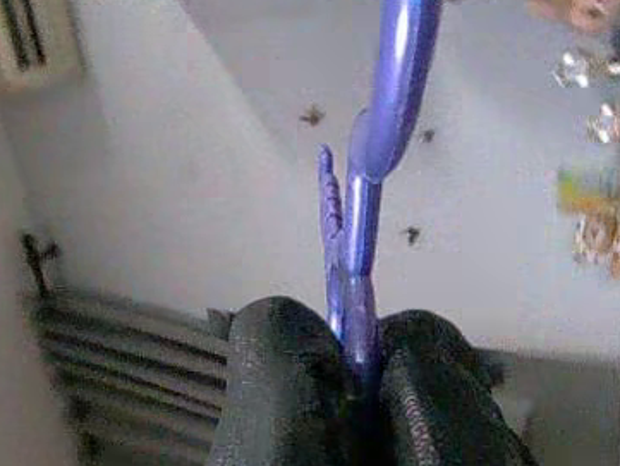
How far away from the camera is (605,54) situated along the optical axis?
3.469ft

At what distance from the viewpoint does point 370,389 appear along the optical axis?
0.250ft

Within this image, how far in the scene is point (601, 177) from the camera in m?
1.127

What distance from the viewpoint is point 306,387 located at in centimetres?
7.1

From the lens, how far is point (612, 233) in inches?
45.47

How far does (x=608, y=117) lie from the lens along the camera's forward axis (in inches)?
42.61

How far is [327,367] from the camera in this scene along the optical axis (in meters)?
0.076

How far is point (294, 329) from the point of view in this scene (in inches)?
3.20

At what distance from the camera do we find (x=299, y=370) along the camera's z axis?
74 mm
